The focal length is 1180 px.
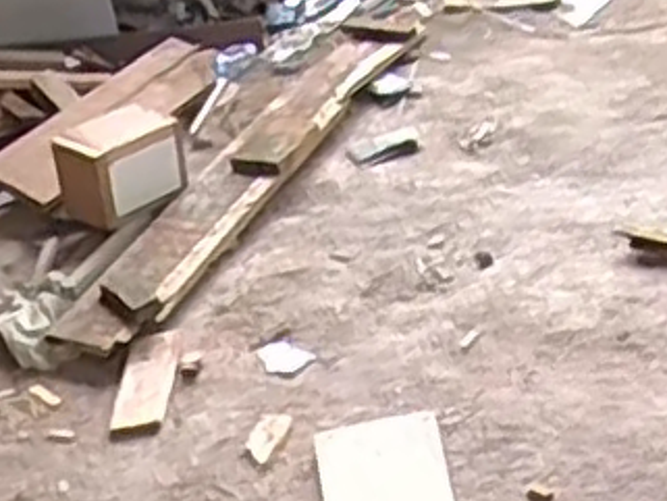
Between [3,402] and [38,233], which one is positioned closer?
[3,402]

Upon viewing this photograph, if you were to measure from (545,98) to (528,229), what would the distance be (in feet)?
1.178

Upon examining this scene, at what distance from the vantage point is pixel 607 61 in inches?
76.02

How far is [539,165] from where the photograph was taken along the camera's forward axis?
1.758m

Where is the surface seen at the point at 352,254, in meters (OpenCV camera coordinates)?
(0.026, 0.006, 1.636)

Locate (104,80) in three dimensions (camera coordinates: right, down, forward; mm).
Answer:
(-379, -283, 2013)

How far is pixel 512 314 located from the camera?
4.789 feet

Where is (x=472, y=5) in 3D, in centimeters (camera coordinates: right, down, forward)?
(25.9, -45.5, 219.9)

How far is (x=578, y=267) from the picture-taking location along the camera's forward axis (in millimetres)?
1501

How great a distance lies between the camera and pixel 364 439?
1.281 metres

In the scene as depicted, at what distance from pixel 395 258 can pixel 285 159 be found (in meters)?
0.275

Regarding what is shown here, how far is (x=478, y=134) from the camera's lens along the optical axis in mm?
1832

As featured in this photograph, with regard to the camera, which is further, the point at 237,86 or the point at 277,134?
the point at 237,86

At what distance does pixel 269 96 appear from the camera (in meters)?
2.027

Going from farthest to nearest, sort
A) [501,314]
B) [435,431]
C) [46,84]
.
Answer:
[46,84], [501,314], [435,431]

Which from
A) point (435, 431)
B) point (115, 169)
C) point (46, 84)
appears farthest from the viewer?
point (46, 84)

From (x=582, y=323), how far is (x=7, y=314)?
754 mm

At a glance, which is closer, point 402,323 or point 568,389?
point 568,389

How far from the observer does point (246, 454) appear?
52.36 inches

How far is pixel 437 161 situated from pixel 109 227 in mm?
493

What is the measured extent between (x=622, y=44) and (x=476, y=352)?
0.831 metres

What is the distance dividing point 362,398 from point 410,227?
359mm

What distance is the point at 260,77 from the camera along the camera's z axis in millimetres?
2088
